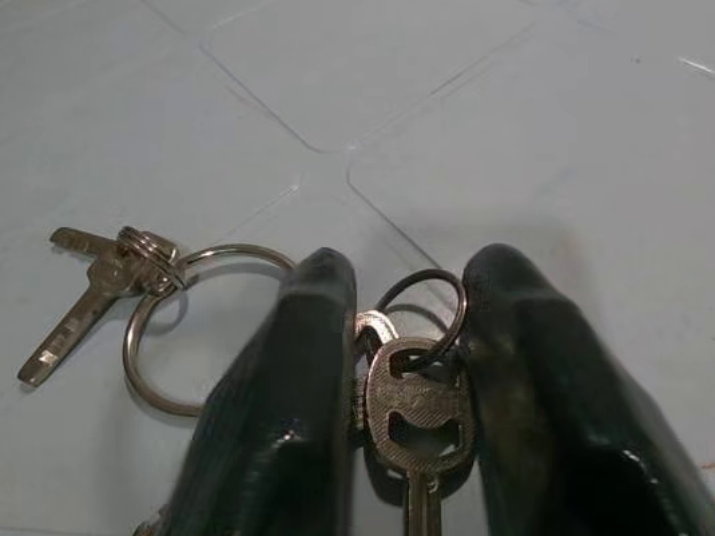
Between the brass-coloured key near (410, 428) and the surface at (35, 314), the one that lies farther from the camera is the surface at (35, 314).
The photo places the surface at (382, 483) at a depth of 3.6 inches.
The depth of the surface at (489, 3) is 8.2 inches.
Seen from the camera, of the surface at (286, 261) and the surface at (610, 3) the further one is the surface at (610, 3).
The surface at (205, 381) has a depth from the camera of 4.2 inches.
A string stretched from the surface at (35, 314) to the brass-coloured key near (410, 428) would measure 3.6 inches.
